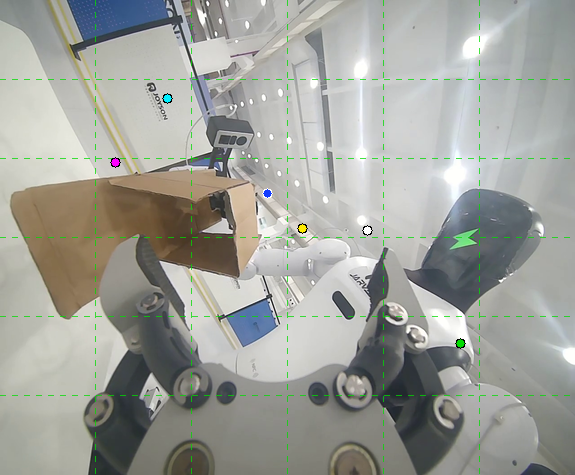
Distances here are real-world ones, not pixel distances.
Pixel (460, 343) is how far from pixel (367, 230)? About 5.47 m
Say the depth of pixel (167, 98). About 2.42 m
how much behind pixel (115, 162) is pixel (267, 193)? About 5.40 m
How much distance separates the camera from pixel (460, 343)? About 0.33 m
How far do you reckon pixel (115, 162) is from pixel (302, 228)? About 5.37 m
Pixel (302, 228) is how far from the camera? About 6.93 m
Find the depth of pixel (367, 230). About 5.39 m
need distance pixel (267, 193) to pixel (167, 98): About 5.35 m
